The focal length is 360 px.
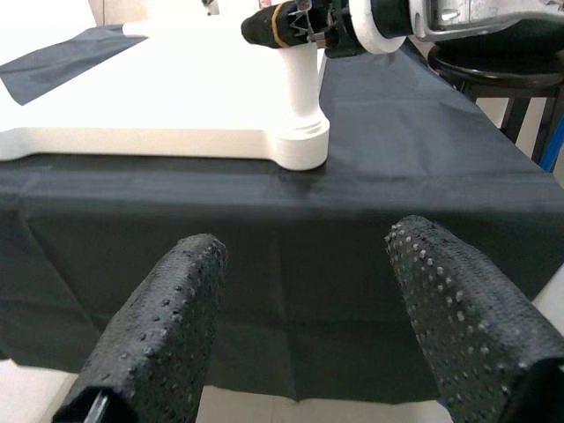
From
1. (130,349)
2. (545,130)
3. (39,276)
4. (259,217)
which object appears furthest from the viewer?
(545,130)

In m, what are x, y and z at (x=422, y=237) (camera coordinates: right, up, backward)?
(0.033, -0.006, -0.085)

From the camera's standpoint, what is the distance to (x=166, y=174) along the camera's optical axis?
0.350m

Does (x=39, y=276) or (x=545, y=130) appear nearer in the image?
(x=39, y=276)

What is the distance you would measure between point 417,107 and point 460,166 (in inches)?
5.56

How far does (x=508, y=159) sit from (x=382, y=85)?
0.231 metres

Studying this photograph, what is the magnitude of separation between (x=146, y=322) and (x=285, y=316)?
33.4cm

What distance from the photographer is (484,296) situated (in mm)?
65

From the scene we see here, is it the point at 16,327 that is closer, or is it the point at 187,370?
the point at 187,370

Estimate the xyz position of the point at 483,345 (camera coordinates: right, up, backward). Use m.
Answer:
(0.035, -0.023, -0.063)

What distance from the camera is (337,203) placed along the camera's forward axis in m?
0.303

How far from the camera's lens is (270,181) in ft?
1.086

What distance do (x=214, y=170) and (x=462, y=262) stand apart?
0.987ft

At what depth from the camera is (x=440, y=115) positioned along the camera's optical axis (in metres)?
0.418

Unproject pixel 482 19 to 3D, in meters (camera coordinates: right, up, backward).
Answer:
(0.106, 0.104, -0.191)

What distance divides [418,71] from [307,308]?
409 millimetres

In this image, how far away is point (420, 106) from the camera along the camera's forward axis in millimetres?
441

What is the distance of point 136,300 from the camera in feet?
0.221

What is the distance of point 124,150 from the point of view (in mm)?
386

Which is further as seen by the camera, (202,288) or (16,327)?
(16,327)

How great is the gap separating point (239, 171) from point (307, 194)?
77mm

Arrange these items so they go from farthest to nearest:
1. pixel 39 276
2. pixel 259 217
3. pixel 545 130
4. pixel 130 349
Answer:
pixel 545 130, pixel 39 276, pixel 259 217, pixel 130 349

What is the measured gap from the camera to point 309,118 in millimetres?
330
